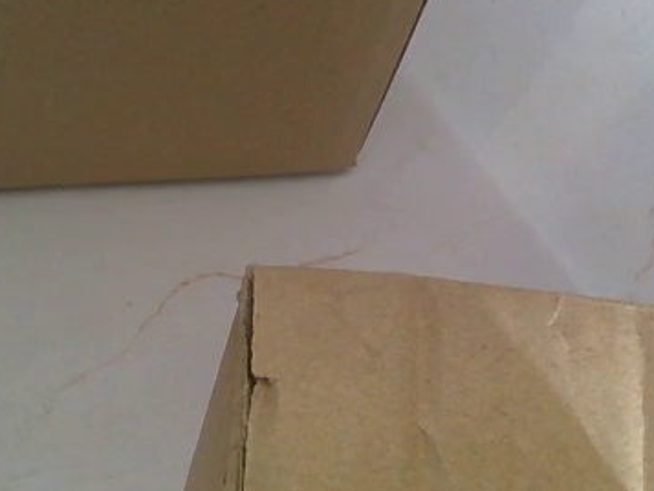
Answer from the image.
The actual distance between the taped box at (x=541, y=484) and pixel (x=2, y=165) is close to 0.215 metres.
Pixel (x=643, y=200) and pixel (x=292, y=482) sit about 0.301 metres from each other.
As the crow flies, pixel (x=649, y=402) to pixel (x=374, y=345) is 0.040 metres.
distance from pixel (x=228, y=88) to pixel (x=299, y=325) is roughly 0.158 metres
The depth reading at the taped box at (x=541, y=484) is 0.090 metres.
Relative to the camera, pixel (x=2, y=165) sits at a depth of 0.246 metres.
